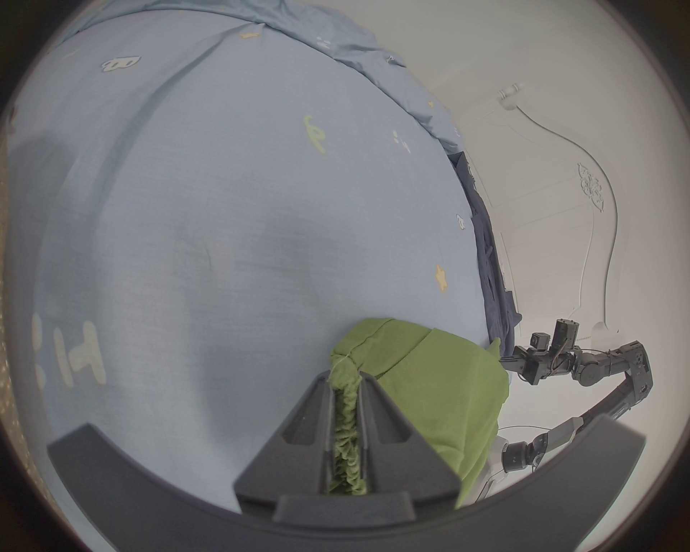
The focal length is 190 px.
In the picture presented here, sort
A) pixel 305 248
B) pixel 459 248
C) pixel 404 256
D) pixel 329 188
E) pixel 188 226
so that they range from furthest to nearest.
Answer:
pixel 459 248, pixel 404 256, pixel 329 188, pixel 305 248, pixel 188 226

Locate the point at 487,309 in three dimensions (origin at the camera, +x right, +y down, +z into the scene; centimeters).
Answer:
(33.0, 7.8, 36.5)

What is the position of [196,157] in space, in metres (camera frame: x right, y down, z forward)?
(-0.090, -0.072, 0.082)

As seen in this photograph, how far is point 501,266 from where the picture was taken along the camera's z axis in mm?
702

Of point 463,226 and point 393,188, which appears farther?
point 463,226

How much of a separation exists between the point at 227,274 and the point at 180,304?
2.7 centimetres

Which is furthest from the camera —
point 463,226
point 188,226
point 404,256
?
point 463,226

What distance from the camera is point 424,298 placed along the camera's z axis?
19.7cm

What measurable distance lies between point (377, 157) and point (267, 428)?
27.8 centimetres

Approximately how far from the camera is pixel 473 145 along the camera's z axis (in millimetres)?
777

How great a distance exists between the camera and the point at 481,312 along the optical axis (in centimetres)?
34.9

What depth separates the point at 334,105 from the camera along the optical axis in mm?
184

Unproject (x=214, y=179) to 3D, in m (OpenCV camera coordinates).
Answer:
(-0.077, -0.057, 0.089)

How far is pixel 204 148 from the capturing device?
0.086 meters

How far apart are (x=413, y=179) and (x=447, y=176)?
0.267 m

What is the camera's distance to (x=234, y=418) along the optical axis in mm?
70

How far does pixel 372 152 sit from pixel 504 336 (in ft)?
2.167

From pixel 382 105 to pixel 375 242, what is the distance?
1.137 ft

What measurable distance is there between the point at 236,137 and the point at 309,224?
0.084 m

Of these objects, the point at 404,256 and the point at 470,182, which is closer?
the point at 404,256

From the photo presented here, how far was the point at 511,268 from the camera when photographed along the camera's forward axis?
67.4 centimetres

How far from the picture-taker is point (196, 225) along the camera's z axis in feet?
0.260

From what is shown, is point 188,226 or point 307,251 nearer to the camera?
point 188,226
